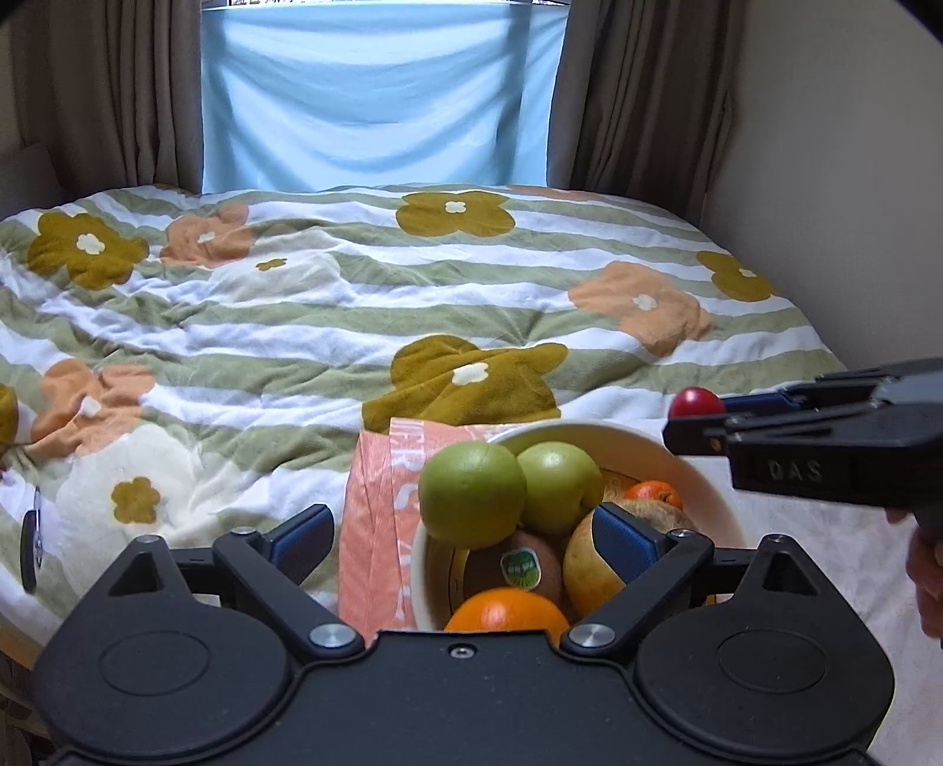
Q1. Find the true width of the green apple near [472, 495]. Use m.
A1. Roughly 0.049 m.

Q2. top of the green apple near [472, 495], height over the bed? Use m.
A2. Its top is 0.296 m up.

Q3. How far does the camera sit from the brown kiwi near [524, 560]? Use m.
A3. I'd say 0.199 m.

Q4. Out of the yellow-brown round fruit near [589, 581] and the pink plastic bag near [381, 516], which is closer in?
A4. It looks like the yellow-brown round fruit is nearer.

